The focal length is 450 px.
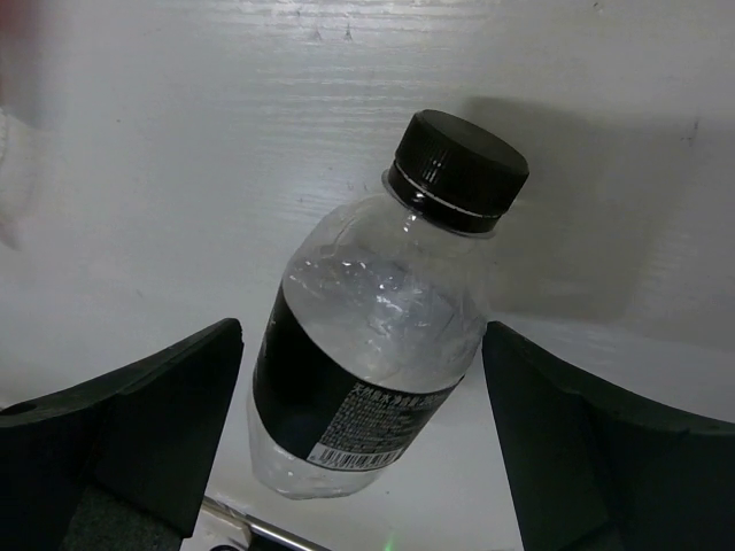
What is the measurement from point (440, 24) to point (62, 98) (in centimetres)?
16.1

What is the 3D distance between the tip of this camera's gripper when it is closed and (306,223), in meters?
0.047

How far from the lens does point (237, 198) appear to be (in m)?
0.176

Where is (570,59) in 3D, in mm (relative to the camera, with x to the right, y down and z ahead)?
(47, -53, 110)

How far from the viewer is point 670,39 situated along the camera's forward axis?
0.101 meters

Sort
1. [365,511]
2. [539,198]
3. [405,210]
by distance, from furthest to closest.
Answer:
[365,511]
[539,198]
[405,210]

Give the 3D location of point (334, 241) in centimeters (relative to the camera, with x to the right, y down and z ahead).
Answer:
(-1.1, -0.8, 11.4)

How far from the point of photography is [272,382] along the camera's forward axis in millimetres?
127

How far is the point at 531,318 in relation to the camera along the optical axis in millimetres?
153

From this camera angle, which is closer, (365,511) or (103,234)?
(103,234)

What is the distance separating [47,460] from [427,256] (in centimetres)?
8.0

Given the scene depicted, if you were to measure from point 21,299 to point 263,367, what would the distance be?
0.258 meters

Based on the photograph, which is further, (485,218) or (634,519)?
(485,218)

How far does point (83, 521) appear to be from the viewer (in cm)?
7.3

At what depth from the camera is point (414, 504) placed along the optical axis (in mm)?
240

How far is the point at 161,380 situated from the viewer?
96 mm

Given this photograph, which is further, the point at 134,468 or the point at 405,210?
the point at 405,210

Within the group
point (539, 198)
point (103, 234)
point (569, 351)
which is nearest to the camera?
point (539, 198)

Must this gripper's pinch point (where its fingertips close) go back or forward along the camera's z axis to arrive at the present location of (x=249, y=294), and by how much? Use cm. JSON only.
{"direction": "forward", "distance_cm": 5.3}

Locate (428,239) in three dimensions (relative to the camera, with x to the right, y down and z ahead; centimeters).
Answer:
(1.2, -0.8, 10.7)

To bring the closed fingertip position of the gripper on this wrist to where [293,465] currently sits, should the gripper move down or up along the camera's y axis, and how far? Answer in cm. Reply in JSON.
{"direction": "down", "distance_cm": 3.9}

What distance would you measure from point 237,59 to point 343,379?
10.8 centimetres

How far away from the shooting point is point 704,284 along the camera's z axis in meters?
0.125

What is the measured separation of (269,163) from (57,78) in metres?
0.100

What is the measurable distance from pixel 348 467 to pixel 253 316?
0.329 feet

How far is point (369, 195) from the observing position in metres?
0.153

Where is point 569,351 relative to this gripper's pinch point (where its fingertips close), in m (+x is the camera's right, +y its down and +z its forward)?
(0.072, 0.008, 0.005)
